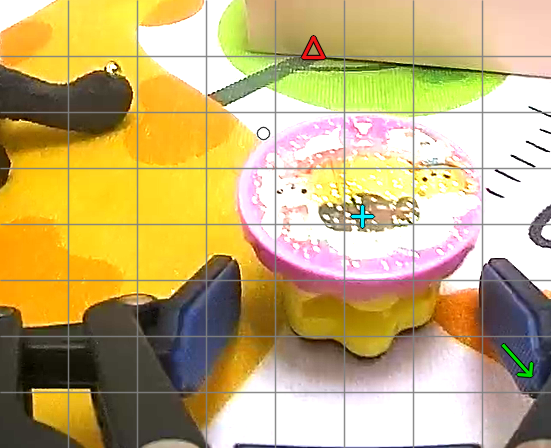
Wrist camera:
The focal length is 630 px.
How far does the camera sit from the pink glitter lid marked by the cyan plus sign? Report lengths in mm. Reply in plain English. Along the camera's viewing axis, the pink glitter lid marked by the cyan plus sign is 120 mm out.
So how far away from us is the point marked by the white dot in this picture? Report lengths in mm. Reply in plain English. The distance from the camera to the point marked by the white dot is 221 mm.
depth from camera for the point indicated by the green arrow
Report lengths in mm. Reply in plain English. From the viewpoint of this photo, the point indicated by the green arrow is 96 mm away.
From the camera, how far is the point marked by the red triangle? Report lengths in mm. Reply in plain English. Measured from the camera, the point marked by the red triangle is 253 mm away.
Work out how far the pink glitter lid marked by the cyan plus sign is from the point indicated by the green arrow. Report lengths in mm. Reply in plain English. The distance of the pink glitter lid marked by the cyan plus sign from the point indicated by the green arrow is about 44 mm.
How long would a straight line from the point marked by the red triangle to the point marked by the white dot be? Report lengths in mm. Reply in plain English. The Euclidean distance from the point marked by the red triangle to the point marked by the white dot measures 55 mm.
